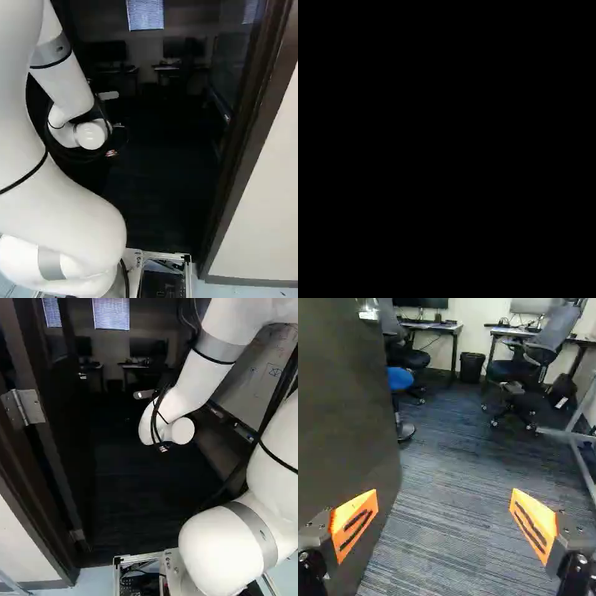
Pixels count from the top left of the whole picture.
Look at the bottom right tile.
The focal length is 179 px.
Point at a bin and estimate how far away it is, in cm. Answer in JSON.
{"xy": [472, 366], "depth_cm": 267.2}
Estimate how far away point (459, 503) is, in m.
1.185
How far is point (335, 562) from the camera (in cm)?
12.0
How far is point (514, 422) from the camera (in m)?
1.983
